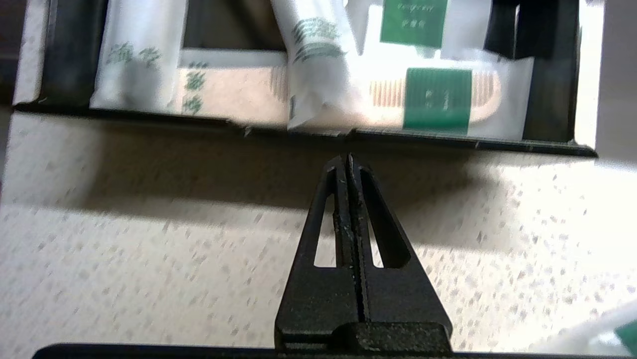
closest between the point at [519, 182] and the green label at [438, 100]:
green label at [438, 100]
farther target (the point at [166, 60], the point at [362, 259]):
point at [166, 60]
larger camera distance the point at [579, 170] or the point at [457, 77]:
point at [579, 170]
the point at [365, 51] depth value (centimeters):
15
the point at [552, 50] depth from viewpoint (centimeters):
13
